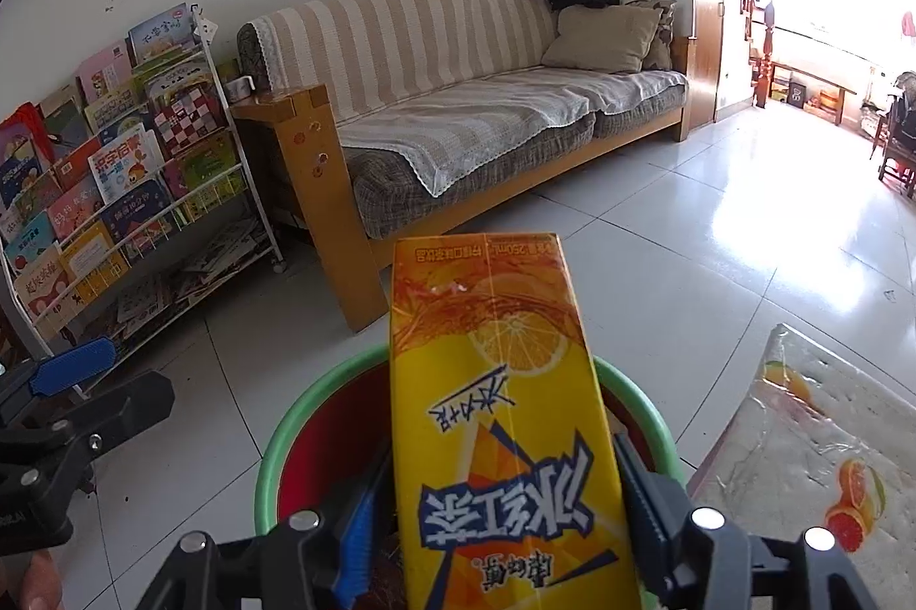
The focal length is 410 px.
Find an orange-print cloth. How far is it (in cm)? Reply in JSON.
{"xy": [792, 464], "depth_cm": 21.6}
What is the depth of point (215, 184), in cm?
89.4
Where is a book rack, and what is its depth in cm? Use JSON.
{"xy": [196, 217], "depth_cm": 90.8}
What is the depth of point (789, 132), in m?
2.16
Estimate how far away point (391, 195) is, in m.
0.79
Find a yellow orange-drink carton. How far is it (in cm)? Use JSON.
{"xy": [517, 562], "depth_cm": 7.9}
